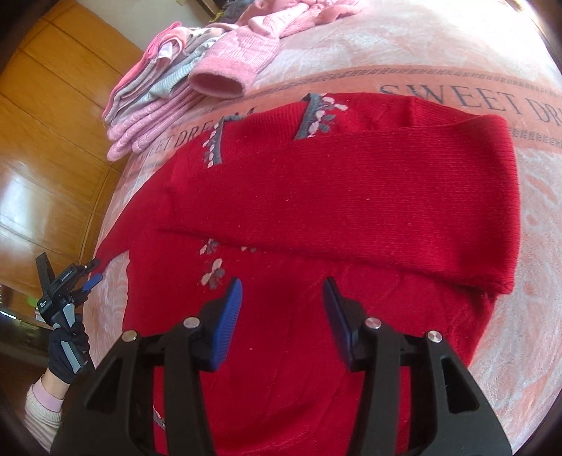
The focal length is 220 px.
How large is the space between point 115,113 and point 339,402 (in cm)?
77.1

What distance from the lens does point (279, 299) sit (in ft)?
0.506

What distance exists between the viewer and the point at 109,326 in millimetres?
293

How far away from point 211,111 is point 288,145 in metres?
0.247

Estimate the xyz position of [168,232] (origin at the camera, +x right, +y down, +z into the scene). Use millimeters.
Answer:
(-153, 3, 262)

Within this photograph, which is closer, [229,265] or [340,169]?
[340,169]

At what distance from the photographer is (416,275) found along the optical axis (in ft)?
0.381

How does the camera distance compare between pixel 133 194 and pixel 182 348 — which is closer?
pixel 182 348

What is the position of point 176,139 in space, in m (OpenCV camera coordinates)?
(-0.216, -0.187, 0.375)

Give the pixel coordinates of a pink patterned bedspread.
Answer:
[439,53]

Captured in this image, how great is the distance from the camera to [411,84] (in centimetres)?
16.8

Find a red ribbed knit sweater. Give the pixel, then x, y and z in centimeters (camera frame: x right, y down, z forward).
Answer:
(316,218), at (2.5, -0.9, 15.8)

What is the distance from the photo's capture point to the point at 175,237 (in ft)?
0.814

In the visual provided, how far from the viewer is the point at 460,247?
0.103 m

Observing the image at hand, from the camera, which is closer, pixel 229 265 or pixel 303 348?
pixel 303 348

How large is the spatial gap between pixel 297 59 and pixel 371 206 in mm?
317

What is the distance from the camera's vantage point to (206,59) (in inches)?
10.28

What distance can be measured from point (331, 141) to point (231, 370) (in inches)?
8.47

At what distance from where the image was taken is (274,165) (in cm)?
19.5
